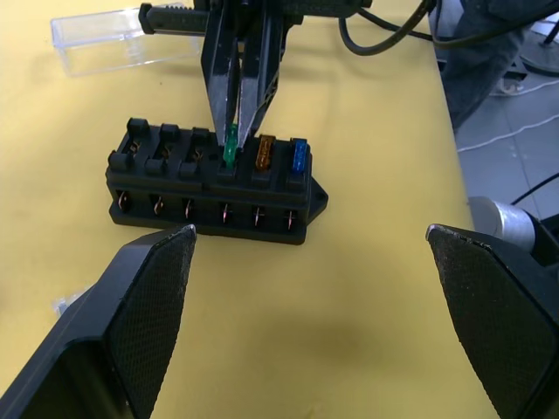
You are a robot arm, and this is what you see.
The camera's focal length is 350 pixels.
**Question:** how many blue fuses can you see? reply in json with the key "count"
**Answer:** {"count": 1}

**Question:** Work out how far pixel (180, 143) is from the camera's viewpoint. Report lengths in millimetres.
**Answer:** Roughly 162 millimetres from the viewpoint.

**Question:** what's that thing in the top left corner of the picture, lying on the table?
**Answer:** it's a clear plastic container.

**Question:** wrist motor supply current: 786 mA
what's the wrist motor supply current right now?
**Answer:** 786 mA

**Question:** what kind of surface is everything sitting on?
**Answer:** a yellow tabletop

